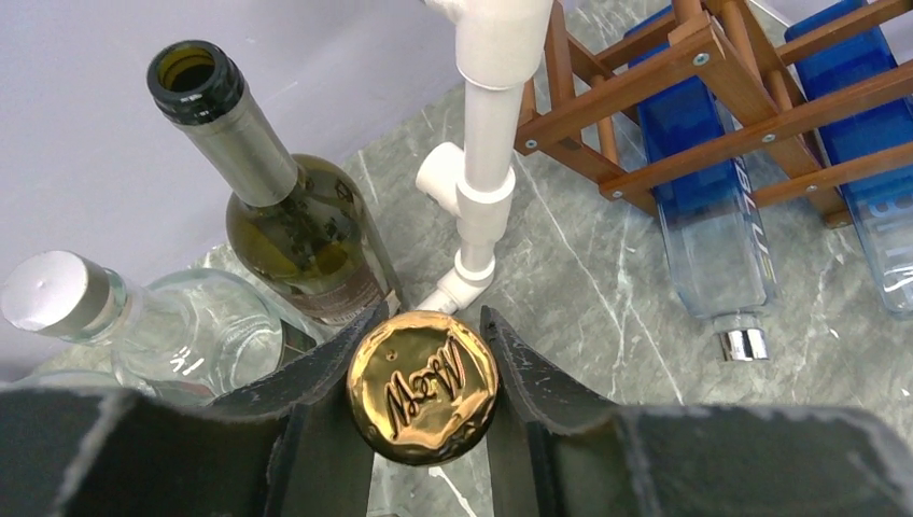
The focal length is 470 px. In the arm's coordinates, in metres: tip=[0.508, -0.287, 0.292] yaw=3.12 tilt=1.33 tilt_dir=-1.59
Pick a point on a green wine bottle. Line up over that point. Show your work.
Green wine bottle: at (303, 232)
Going straight down, the gripper lands at: (456, 416)
Error right in the image ≈ -0.071 m
Error up in the image ≈ 0.062 m
Image right, in the arm's axes = (cos(yaw), sin(yaw)) = (cos(3.12), sin(3.12)) = (-1.000, 0.022)
Image up, in the arm's axes = (-sin(yaw), cos(yaw)) = (-0.022, -1.000)
Move = error right × image right + error up × image up = -0.071 × (-1.000, 0.022) + 0.062 × (-0.022, -1.000) = (0.070, -0.064) m
New position = tip + move = (0.508, -0.287) + (0.070, -0.064) = (0.578, -0.351) m
Length of the move = √(0.070² + (-0.064)²) = 0.095 m
Lined up already (within 0.02 m)? 0.095 ≥ 0.02, so no
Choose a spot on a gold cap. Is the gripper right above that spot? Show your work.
Gold cap: at (423, 374)
Going straight down, the gripper lands at: (456, 416)
Error right in the image ≈ 0.001 m
Error up in the image ≈ -0.027 m (measured parallel to the ground, though from here the point appears above the landing spot)
Image right, in the arm's axes = (cos(yaw), sin(yaw)) = (cos(3.12), sin(3.12)) = (-1.000, 0.022)
Image up, in the arm's axes = (-sin(yaw), cos(yaw)) = (-0.022, -1.000)
Move = error right × image right + error up × image up = 0.001 × (-1.000, 0.022) + (-0.027) × (-0.022, -1.000) = (0.000, 0.027) m
New position = tip + move = (0.508, -0.287) + (0.000, 0.027) = (0.508, -0.260) m
Length of the move = √(0.000² + 0.027²) = 0.027 m
Lined up (within 0.02 m)? 0.027 ≥ 0.02, so no
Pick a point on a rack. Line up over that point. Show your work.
Rack: at (720, 51)
Going straight down, the gripper lands at: (456, 416)
Error right in the image ≈ 0.137 m
Error up in the image ≈ 0.146 m
Image right, in the arm's axes = (cos(yaw), sin(yaw)) = (cos(3.12), sin(3.12)) = (-1.000, 0.022)
Image up, in the arm's axes = (-sin(yaw), cos(yaw)) = (-0.022, -1.000)
Move = error right × image right + error up × image up = 0.137 × (-1.000, 0.022) + 0.146 × (-0.022, -1.000) = (-0.140, -0.143) m
New position = tip + move = (0.508, -0.287) + (-0.140, -0.143) = (0.368, -0.430) m
Length of the move = √((-0.140)² + (-0.143)²) = 0.200 m
Lined up already (within 0.02 m)? 0.200 ≥ 0.02, so no
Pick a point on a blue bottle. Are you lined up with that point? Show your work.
Blue bottle: at (876, 129)
Going straight down, the gripper lands at: (456, 416)
Error right in the image ≈ 0.342 m
Error up in the image ≈ 0.210 m
Image right, in the arm's axes = (cos(yaw), sin(yaw)) = (cos(3.12), sin(3.12)) = (-1.000, 0.022)
Image up, in the arm's axes = (-sin(yaw), cos(yaw)) = (-0.022, -1.000)
Move = error right × image right + error up × image up = 0.342 × (-1.000, 0.022) + 0.210 × (-0.022, -1.000) = (-0.347, -0.202) m
New position = tip + move = (0.508, -0.287) + (-0.347, -0.202) = (0.161, -0.489) m
Length of the move = √((-0.347)² + (-0.202)²) = 0.402 m
Lined up (within 0.02 m)? 0.402 ≥ 0.02, so no
